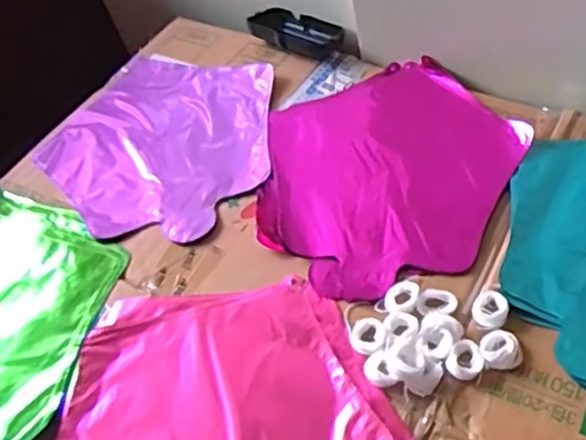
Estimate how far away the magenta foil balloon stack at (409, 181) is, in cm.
60.2
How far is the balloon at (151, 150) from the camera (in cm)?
65.4
